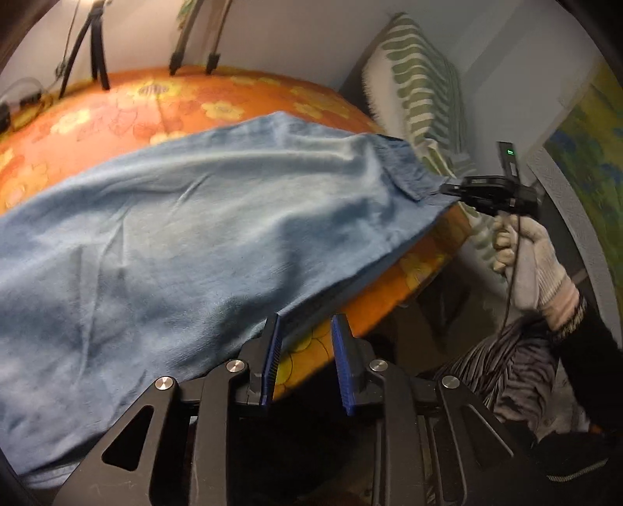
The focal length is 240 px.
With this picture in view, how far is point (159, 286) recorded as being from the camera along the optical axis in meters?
0.13

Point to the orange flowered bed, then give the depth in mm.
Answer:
(129, 109), 221 mm

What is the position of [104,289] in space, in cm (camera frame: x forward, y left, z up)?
(11.0, 12.9, -2.0)

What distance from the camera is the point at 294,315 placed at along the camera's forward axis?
0.540 ft

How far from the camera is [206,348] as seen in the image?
12.3 centimetres

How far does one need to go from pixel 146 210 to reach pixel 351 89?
0.80 m

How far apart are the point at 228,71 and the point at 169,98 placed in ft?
0.83

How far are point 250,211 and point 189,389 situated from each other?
0.16 metres

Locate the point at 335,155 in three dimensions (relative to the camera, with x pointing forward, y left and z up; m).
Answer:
(0.293, -0.037, 0.134)

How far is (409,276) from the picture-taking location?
0.25 meters

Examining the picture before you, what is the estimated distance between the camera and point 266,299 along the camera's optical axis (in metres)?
0.16

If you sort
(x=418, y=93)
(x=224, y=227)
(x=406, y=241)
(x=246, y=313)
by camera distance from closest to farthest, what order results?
(x=246, y=313) < (x=224, y=227) < (x=406, y=241) < (x=418, y=93)

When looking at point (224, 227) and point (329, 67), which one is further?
point (329, 67)

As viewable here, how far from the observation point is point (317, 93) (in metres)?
0.55

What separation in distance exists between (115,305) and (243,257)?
0.320 feet

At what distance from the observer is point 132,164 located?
6.78 inches

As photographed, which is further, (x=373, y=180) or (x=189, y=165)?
(x=373, y=180)

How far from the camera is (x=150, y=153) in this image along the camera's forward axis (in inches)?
7.40
